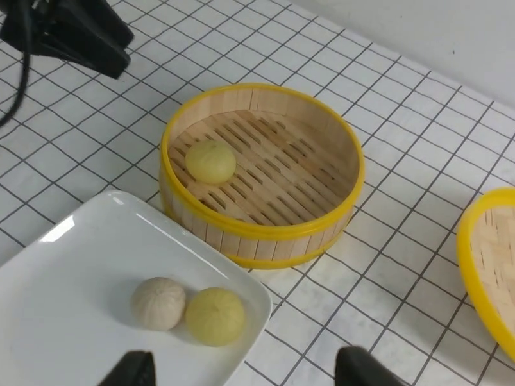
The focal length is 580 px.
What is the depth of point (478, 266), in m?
0.550
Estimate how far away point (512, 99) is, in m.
0.808
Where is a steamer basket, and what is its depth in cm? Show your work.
Position in the image: (269, 217)
Endpoints: (176, 113), (344, 227)
Apparent span = √((344 - 176)² + (227 - 113)²) = 203 px
Actual span ≈ 22.6 cm
Distance = focal length × actual span / apparent span = 580 × 22.6 / 203 = 64.6 cm
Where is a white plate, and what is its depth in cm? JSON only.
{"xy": [42, 329], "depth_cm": 54.9}
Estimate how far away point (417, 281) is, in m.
0.620
